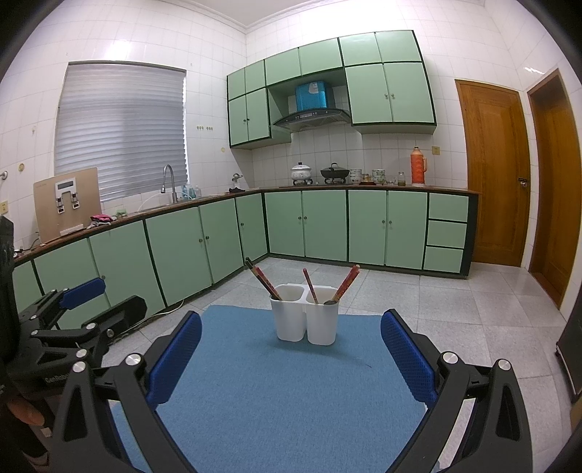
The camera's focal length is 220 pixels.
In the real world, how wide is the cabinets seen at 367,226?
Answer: about 13 inches
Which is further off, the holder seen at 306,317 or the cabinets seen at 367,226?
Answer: the cabinets
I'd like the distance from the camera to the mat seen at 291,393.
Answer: about 14 inches
